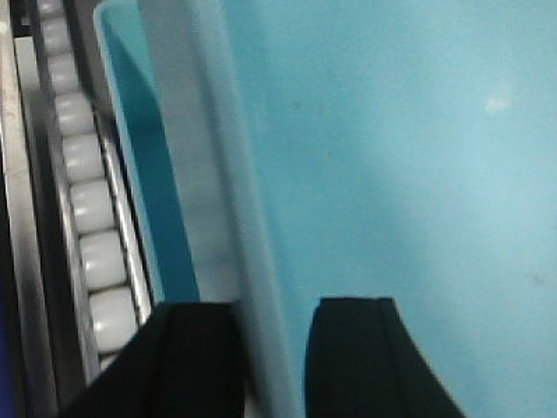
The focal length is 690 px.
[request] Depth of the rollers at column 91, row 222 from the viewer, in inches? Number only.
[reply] 16.4
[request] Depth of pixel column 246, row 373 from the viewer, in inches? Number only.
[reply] 4.2
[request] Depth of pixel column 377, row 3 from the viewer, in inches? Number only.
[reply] 8.0
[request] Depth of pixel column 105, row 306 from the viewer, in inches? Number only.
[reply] 15.4
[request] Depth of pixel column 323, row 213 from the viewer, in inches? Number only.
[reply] 7.4
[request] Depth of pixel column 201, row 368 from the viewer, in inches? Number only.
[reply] 3.8
